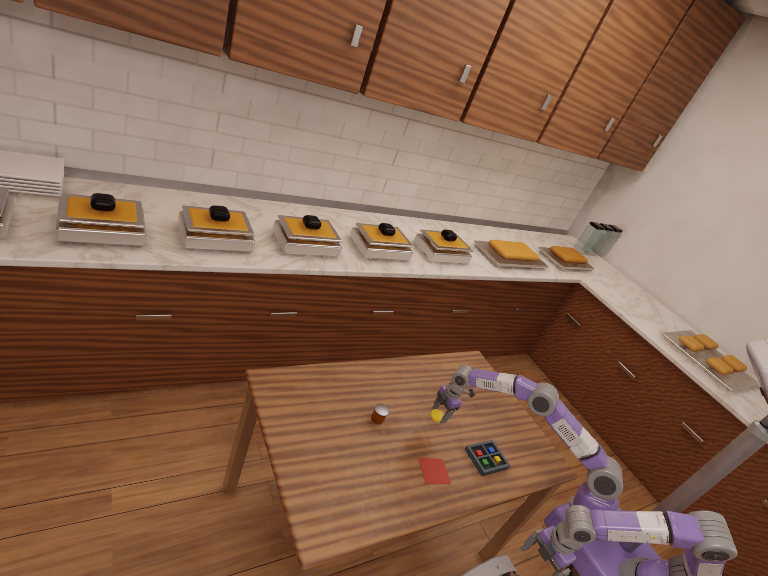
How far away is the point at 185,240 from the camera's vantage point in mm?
2173

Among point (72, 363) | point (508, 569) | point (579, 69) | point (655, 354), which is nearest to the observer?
point (508, 569)

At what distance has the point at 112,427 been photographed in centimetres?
231.4

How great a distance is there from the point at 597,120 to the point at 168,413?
347.1 centimetres

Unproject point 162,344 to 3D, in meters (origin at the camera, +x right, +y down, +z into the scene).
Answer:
(-1.167, 0.298, 2.401)

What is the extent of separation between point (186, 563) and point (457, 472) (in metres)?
1.224

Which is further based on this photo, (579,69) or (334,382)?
(579,69)

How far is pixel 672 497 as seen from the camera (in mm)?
1419

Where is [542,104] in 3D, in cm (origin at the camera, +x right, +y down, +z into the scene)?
(105.7, -122.3, 303.9)

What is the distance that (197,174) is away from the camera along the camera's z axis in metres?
2.703

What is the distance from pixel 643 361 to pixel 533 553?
1609 mm

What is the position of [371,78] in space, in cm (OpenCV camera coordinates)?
(-6.7, -112.9, 245.5)

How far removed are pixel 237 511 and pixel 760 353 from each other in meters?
2.156

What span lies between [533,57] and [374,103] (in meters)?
1.014

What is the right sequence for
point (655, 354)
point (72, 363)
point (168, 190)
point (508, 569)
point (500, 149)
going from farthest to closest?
1. point (500, 149)
2. point (655, 354)
3. point (168, 190)
4. point (72, 363)
5. point (508, 569)

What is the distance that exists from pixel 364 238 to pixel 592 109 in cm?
195.7

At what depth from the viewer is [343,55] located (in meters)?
2.320

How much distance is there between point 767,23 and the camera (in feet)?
10.915

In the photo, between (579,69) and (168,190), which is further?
(579,69)

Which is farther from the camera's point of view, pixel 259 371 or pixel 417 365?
pixel 417 365

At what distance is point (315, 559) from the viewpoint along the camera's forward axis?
1.358 meters

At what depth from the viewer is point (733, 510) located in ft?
9.299

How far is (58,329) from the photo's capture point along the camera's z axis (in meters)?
2.101
